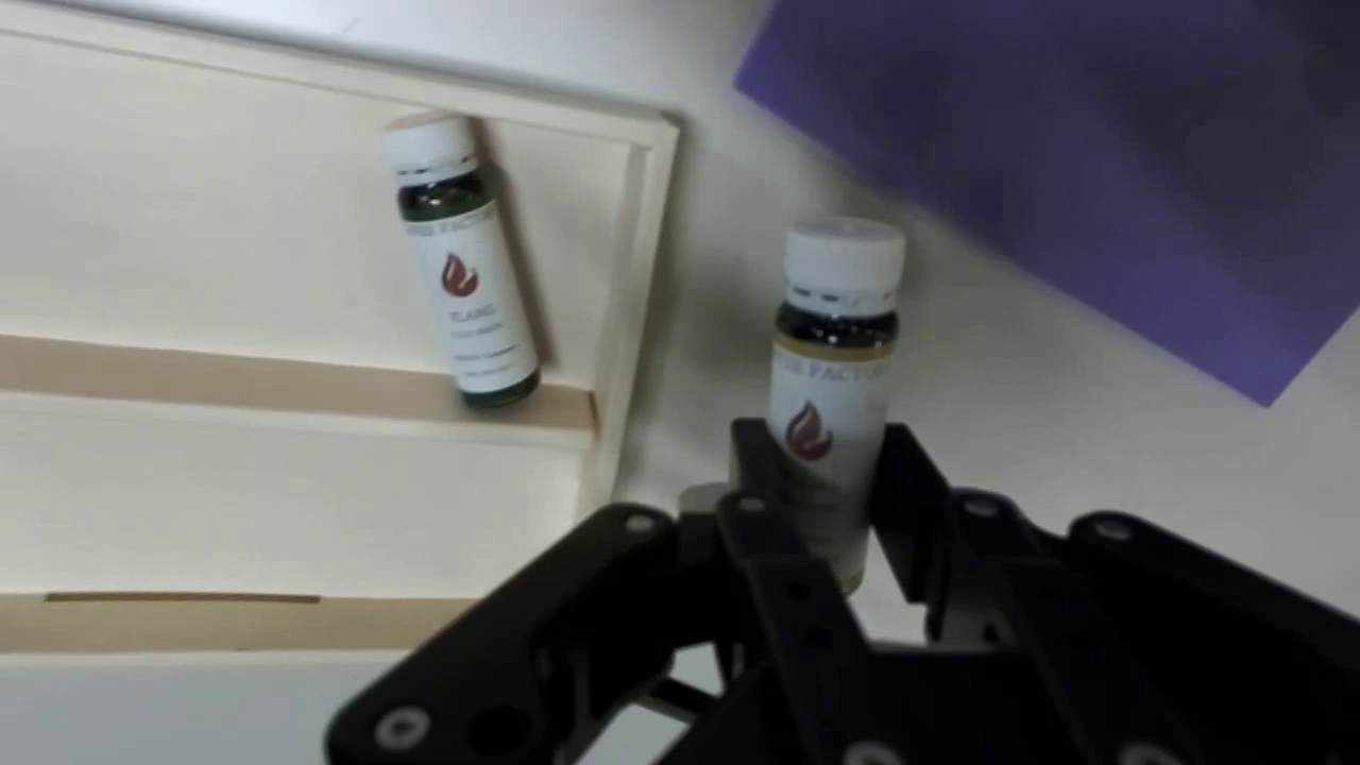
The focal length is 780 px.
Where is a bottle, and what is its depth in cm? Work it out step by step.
Location: (446, 203)
Opposite edges: (422, 115), (503, 404)
Span in the image = √((503 − 422)² + (404 − 115)²) = 300 px
Real span ≈ 7.8 cm
Depth = focal length × real span ÷ span in the image = 780 × 7.8 ÷ 300 = 20.3 cm
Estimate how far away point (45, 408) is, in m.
0.201
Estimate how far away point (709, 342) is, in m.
0.252
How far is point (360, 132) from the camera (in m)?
0.202
